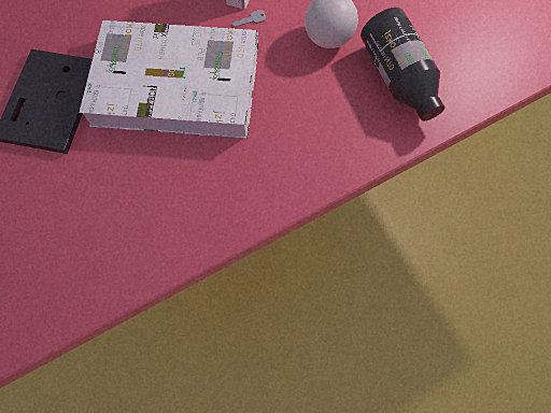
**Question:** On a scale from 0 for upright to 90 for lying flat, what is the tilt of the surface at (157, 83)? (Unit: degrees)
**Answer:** 90 deg

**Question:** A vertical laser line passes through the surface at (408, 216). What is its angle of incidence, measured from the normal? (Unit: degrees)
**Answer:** 0 deg

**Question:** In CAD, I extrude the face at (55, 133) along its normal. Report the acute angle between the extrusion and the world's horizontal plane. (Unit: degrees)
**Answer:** 90 deg

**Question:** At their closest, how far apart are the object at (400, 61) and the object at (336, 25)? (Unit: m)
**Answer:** 0.007m

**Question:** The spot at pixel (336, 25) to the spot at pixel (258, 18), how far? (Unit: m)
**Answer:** 0.122m

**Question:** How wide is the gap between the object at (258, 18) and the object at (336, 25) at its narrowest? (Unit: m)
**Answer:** 0.061m

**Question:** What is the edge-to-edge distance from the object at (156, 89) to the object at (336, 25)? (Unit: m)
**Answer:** 0.060m

